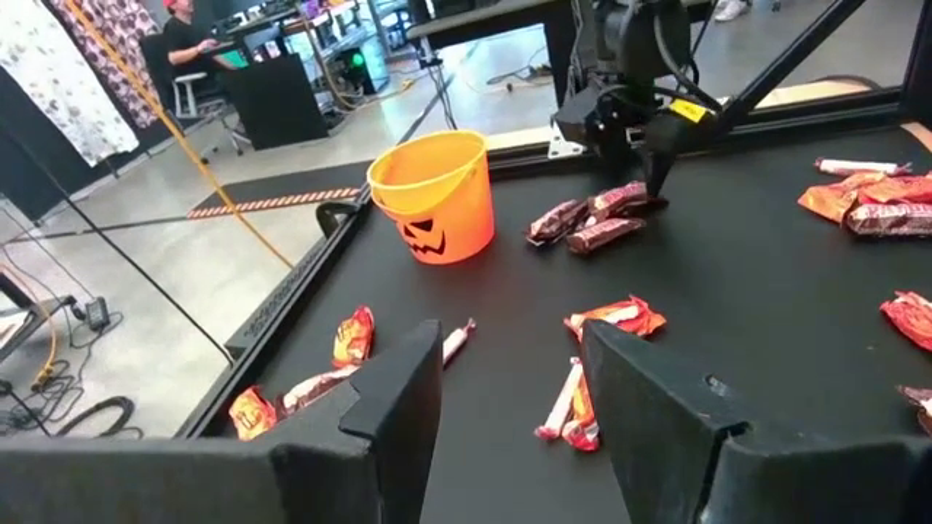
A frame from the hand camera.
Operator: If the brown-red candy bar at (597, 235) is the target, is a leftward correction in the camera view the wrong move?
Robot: Yes.
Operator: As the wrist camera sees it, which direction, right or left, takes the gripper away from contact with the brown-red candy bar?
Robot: Left.
